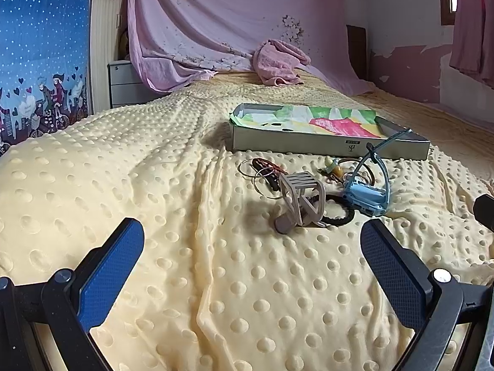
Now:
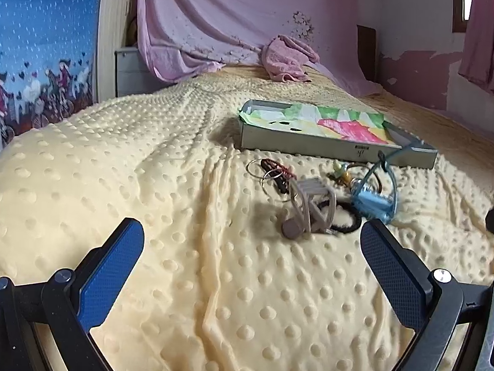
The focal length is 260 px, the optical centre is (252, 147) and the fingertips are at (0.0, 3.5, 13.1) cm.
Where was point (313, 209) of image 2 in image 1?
[305, 203]
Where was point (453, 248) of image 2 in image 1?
[450, 234]
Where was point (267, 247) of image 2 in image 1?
[260, 242]
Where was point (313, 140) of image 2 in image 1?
[304, 138]
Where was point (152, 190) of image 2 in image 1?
[145, 192]
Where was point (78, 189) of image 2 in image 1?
[72, 190]
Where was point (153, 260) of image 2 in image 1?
[146, 258]
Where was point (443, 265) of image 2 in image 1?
[440, 253]
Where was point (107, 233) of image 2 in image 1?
[103, 232]
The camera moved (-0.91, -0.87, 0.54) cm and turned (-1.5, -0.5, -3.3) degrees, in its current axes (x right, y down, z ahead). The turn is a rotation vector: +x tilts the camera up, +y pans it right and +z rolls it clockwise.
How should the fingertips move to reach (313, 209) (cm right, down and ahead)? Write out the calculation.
Match in image 1: (305, 203)
Lens distortion: too large to triangulate
Depth: about 22.7 cm
Right of the camera: about 5.5 cm
Down from the camera: about 5.7 cm
Offset = (right, down, depth) - fingertips = (5.5, 5.7, 22.7) - (0.0, 3.5, 13.1) = (5.5, 2.2, 9.6) cm
Between the fingers? no
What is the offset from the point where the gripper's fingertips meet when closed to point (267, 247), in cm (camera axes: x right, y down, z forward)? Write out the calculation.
Match in image 1: (260, 242)
Lens distortion: too large to triangulate
Depth: about 20.5 cm
Right of the camera: about 1.2 cm
Down from the camera: about 8.4 cm
Offset = (right, down, depth) - fingertips = (1.2, 8.4, 20.5) - (0.0, 3.5, 13.1) = (1.2, 4.9, 7.4) cm
Between the fingers? no
